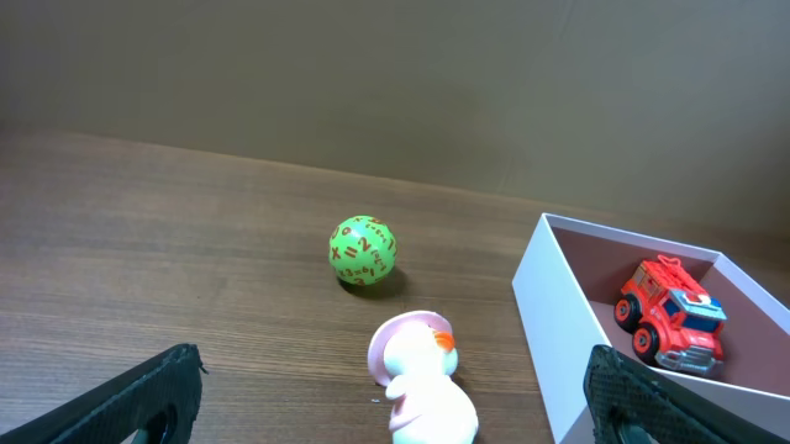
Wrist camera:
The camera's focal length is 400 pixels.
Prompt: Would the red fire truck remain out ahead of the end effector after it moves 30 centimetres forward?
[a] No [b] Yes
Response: a

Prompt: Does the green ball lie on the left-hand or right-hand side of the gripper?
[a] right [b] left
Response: b

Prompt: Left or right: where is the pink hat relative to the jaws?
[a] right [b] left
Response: a

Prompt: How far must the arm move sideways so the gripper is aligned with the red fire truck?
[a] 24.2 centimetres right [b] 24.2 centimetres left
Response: a

